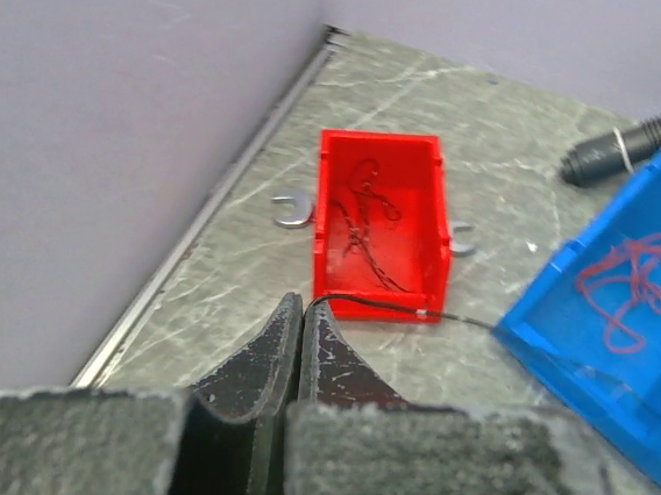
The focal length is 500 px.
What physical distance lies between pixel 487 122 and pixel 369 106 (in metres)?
0.155

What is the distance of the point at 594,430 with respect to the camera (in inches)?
17.23

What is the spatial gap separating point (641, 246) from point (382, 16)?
0.459 metres

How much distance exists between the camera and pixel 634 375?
47.2cm

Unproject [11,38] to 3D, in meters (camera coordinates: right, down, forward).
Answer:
(-0.189, -0.123, 0.293)

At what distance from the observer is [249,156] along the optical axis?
61.4 centimetres

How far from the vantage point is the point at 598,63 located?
64.2 centimetres

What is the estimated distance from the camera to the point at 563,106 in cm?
67.8

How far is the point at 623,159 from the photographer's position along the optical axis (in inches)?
21.57

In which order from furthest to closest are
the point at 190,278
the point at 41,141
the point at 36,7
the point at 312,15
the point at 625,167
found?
the point at 312,15 > the point at 625,167 > the point at 190,278 > the point at 41,141 > the point at 36,7

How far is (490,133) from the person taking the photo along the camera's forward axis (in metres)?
0.643

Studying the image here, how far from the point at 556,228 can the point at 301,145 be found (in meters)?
0.311

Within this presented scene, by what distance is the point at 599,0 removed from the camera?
0.590 meters

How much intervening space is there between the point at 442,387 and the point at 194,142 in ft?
1.155

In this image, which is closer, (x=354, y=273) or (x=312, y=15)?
(x=354, y=273)

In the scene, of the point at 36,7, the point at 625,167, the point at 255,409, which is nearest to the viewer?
the point at 255,409

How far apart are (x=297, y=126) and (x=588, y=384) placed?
42.7 centimetres

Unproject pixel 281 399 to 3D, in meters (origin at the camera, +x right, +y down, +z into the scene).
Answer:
(-0.008, 0.023, 0.076)

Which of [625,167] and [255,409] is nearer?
[255,409]

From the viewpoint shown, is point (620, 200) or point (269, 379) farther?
point (620, 200)

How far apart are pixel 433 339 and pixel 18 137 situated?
379 millimetres

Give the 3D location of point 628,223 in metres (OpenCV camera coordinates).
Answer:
(0.323, -0.026, 0.540)

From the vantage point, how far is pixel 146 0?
384mm
